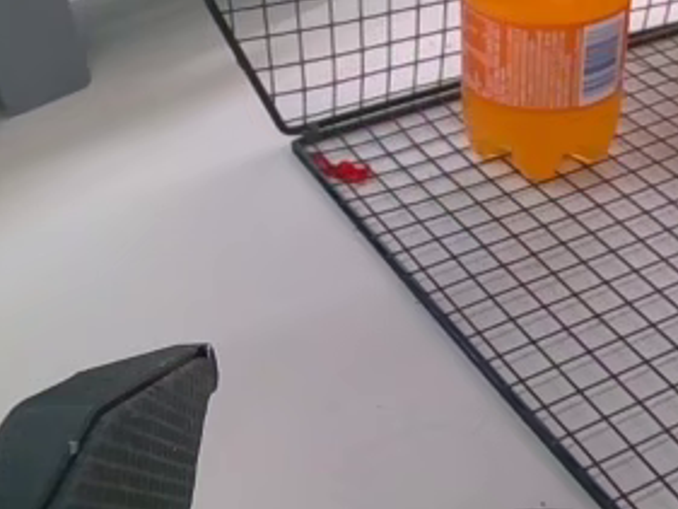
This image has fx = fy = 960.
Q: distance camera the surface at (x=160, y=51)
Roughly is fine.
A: approximately 19 inches
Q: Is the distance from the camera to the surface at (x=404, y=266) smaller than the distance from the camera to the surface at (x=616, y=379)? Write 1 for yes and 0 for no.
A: 0
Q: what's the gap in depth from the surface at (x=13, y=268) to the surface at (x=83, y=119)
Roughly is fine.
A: approximately 3 inches
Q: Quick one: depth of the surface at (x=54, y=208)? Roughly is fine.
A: approximately 15 inches
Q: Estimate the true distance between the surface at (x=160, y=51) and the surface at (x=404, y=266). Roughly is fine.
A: approximately 8 inches
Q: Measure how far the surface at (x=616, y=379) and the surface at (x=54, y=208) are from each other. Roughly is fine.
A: approximately 9 inches
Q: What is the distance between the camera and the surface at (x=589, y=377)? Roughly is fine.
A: approximately 11 inches
